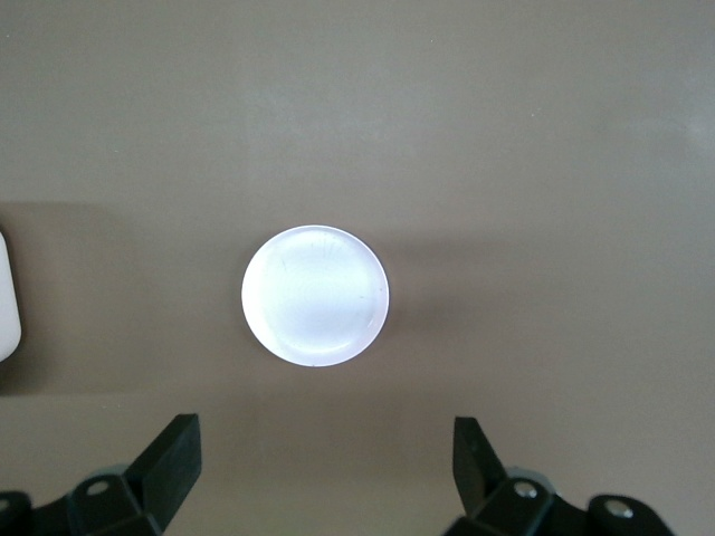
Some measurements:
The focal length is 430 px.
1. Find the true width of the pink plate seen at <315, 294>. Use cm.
Roughly 18.7 cm.
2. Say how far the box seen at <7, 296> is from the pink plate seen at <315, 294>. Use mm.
Roughly 377 mm.
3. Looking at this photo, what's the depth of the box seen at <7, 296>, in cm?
Roughly 52.6 cm.
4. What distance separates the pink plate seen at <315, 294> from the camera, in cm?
Roughly 55.9 cm.
